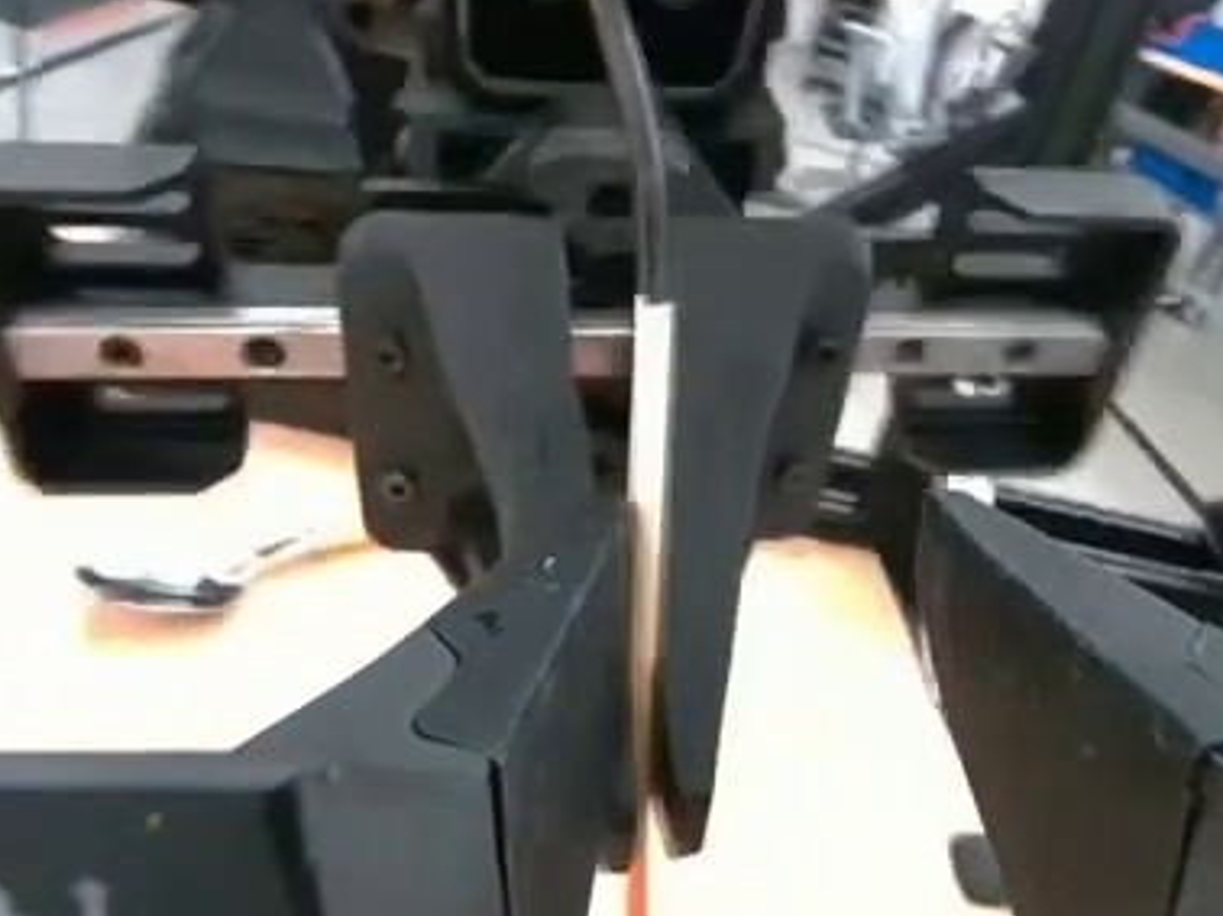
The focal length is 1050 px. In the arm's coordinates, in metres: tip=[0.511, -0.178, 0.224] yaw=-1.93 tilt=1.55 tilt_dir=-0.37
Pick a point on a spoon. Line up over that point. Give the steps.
Spoon: pixel (195, 571)
Going straight down, the gripper lands at: (706, 711)
Error right in the image ≈ -0.138 m
Error up in the image ≈ 0.243 m
Image right, in the arm's axes = (cos(yaw), sin(yaw)) = (cos(-1.93), sin(-1.93)) = (-0.352, -0.936)
Image up, in the arm's axes = (-sin(yaw), cos(yaw)) = (0.936, -0.352)
Move = error right × image right + error up × image up = -0.138 × (-0.352, -0.936) + 0.243 × (0.936, -0.352) = (0.276, 0.044) m
Goal = tip + move = (0.511, -0.178) + (0.276, 0.044) = (0.787, -0.134) m
Length of the move = √(0.276² + 0.044²) = 0.279 m
Lined up to begin with (within 0.02 m)? 0.279 ≥ 0.02, so no
